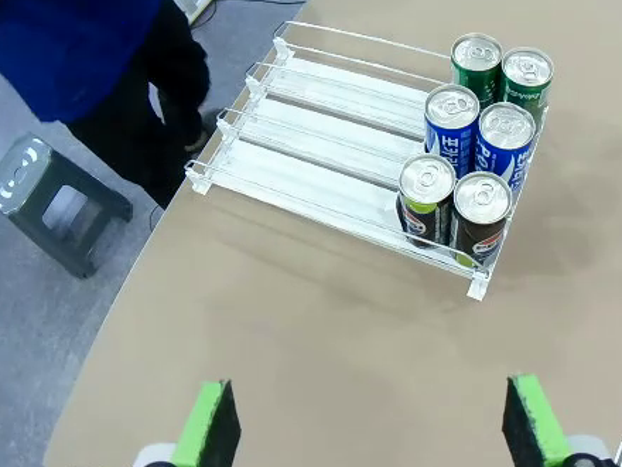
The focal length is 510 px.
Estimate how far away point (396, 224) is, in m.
0.564
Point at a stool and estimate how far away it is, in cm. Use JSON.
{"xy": [26, 181], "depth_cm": 126.7}
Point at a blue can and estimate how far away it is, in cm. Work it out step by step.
Pixel: (453, 108)
Opposite edges: (426, 130), (475, 130)
Size in pixels = 475 - 426 = 49 px
Actual size ~ 4.6 cm
Distance from the camera = focal length * actual size / size in pixels = 510 * 4.6 / 49 = 47.9 cm
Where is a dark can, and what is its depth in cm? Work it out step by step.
Pixel: (481, 197)
Opposite edges: (453, 216), (507, 221)
Size in pixels = sqrt((507 - 453)**2 + (221 - 216)**2) = 54 px
Actual size ~ 4.7 cm
Distance from the camera = focal length * actual size / size in pixels = 510 * 4.7 / 54 = 44.4 cm
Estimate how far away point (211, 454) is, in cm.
11.3
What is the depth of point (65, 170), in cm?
135.7
